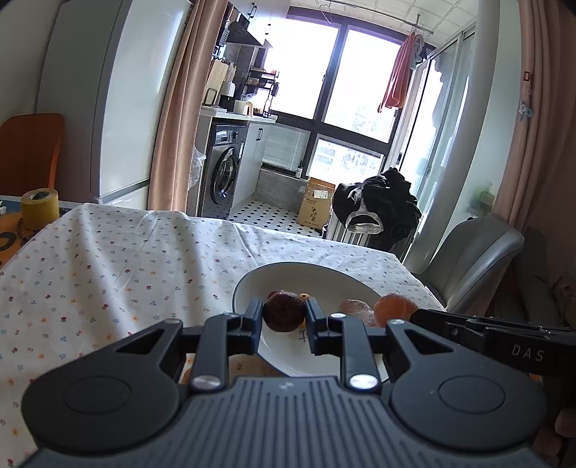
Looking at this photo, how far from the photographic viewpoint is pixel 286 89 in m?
2.61

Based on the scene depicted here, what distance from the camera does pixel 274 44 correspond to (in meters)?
2.18

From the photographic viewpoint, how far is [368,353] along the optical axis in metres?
0.07

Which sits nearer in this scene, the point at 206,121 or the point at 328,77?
the point at 206,121

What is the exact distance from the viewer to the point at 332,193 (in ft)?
8.32

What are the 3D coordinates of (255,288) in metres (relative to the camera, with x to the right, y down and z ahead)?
(-0.035, 0.058, 0.316)

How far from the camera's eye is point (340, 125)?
2.61 m

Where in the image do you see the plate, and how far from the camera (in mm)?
[252,279], 319 mm

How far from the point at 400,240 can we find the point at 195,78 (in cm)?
123.5

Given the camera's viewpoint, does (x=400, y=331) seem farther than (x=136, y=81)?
No

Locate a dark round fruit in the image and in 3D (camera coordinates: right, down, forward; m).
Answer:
(283, 312), at (-0.001, 0.037, 0.134)

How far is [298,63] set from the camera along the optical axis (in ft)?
8.11

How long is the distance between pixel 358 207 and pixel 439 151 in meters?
0.70

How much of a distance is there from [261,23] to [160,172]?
168.3 centimetres

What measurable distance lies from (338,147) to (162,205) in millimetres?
2108

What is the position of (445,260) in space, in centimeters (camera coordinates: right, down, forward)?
(78.9, 10.4, 114.7)

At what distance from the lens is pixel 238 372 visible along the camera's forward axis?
0.23 m

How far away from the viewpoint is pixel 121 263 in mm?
321

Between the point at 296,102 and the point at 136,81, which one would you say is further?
the point at 296,102

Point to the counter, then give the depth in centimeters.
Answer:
[236,116], 171.2 centimeters
